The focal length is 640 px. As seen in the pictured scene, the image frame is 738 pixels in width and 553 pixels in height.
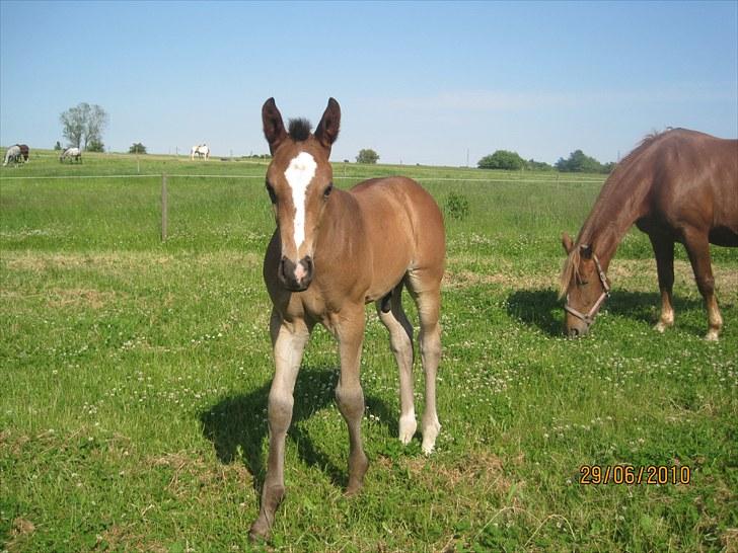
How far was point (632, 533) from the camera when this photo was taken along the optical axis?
3.82 metres

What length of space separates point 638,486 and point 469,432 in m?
1.40

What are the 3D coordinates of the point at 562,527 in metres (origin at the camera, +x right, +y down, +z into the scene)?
(1.20, 1.56, 3.98)

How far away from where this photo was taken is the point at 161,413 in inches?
222

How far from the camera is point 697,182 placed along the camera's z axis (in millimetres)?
8586

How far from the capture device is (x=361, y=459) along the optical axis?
443 centimetres

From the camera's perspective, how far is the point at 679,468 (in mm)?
4520

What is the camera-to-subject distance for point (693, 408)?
580 cm

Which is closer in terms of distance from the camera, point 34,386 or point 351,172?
point 34,386

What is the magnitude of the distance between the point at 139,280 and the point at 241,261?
8.05 feet

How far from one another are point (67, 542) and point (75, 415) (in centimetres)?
187

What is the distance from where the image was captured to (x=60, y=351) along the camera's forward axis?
720cm

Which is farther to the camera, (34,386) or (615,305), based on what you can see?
(615,305)

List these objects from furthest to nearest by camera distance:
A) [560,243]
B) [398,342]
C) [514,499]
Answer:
[560,243] > [398,342] > [514,499]

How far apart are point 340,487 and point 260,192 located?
1877cm

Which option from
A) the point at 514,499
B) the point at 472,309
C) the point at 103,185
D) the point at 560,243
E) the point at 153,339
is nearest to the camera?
the point at 514,499

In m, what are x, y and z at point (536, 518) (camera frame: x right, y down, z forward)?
(1.06, 1.53, 4.05)

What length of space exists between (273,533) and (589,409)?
3158mm

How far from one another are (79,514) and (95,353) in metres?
3.35

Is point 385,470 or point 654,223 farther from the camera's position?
point 654,223

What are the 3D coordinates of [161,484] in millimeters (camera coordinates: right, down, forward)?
(-1474, 1481, 4562)

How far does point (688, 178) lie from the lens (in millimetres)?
8594

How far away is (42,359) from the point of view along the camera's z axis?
697cm
